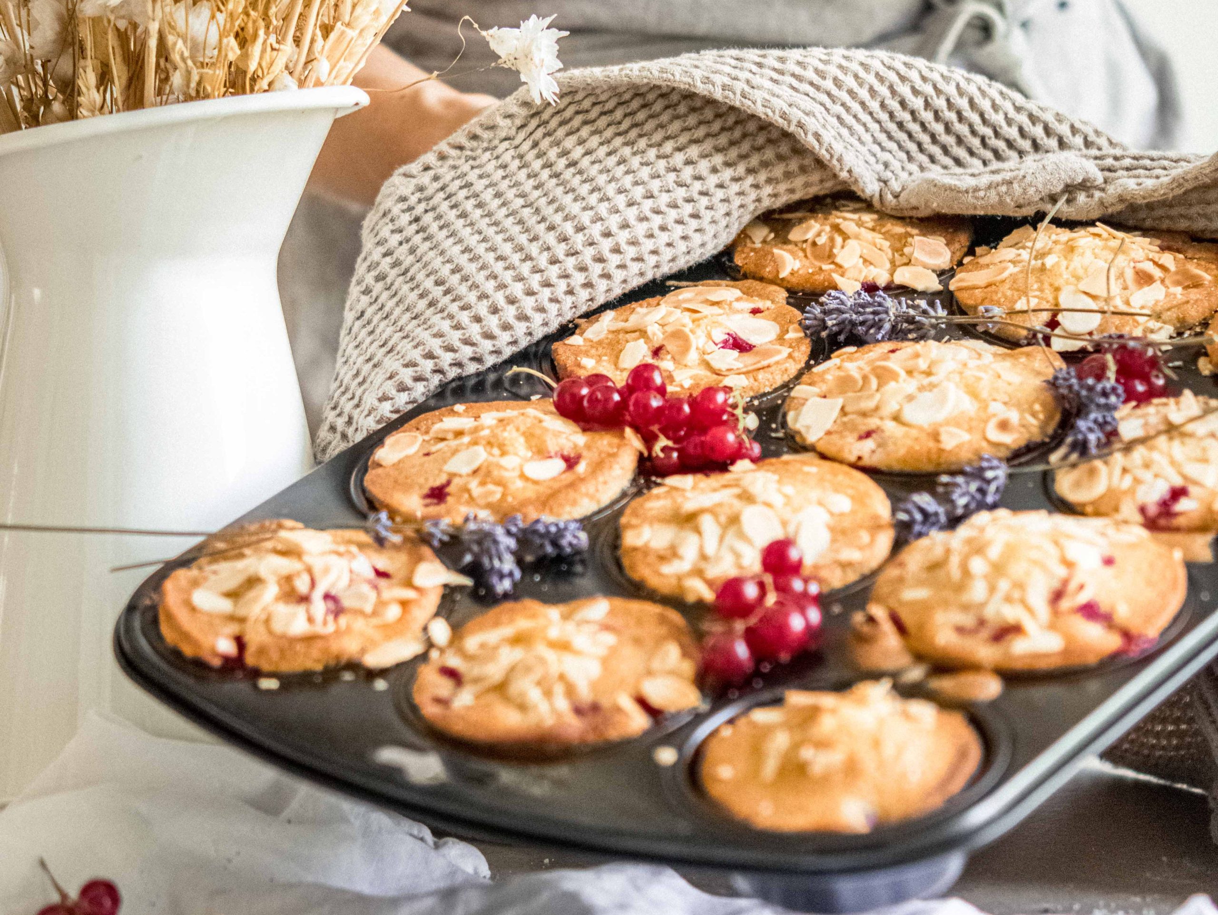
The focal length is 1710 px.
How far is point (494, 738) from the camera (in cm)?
39.1
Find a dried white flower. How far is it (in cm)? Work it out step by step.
Pixel: (530, 55)
Endpoints: (509, 28), (557, 102)
Apparent size = sqrt((557 - 509)**2 + (102 - 28)**2) = 88 px
Actual size ~ 2.5 cm
Distance = focal length * actual size / apparent size = 1710 * 2.5 / 88 = 48.6 cm
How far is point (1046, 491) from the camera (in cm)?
44.8
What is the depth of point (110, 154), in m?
0.450
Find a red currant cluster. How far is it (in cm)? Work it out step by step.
Pixel: (662, 419)
Endpoints: (557, 387), (759, 450)
Apparent size = sqrt((759 - 557)**2 + (450 - 387)**2) = 212 px
Actual size ~ 6.0 cm
Distance = focal length * actual size / apparent size = 1710 * 6.0 / 212 = 48.4 cm
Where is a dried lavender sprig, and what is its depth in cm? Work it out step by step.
Pixel: (871, 318)
Endpoints: (803, 318), (945, 316)
Apparent size = sqrt((945 - 803)**2 + (318 - 316)**2) = 142 px
Actual size ~ 4.5 cm
Distance = focal length * actual size / apparent size = 1710 * 4.5 / 142 = 54.2 cm
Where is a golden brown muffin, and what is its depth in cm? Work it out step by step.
Pixel: (1031, 591)
Endpoints: (872, 599), (1186, 582)
Apparent size = sqrt((1186 - 872)**2 + (599 - 582)**2) = 314 px
Actual size ~ 7.4 cm
Distance = focal length * actual size / apparent size = 1710 * 7.4 / 314 = 40.3 cm
